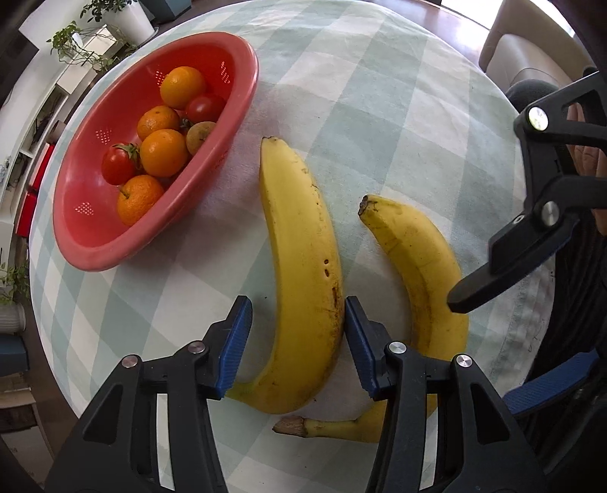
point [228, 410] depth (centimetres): 12.6
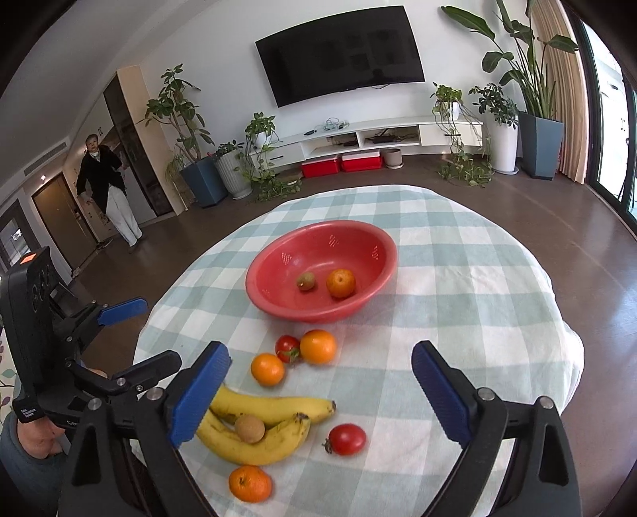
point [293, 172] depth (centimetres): 223.8
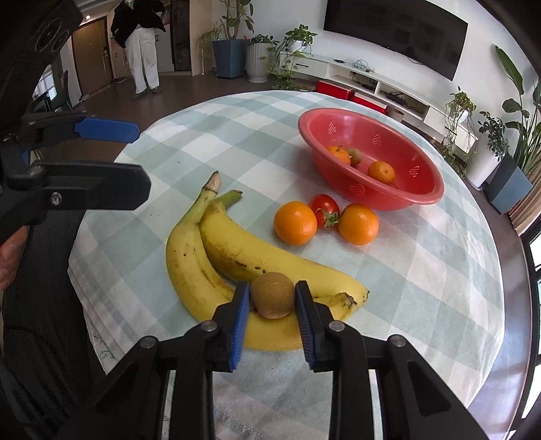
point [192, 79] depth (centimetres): 200.6
